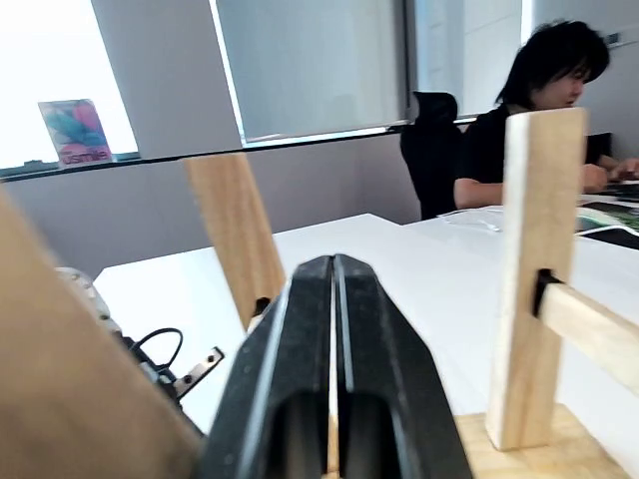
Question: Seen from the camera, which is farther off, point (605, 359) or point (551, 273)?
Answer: point (551, 273)

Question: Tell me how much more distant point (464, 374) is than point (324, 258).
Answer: 20.7 cm

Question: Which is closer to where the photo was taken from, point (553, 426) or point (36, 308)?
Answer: point (36, 308)

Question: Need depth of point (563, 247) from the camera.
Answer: 16.4 cm

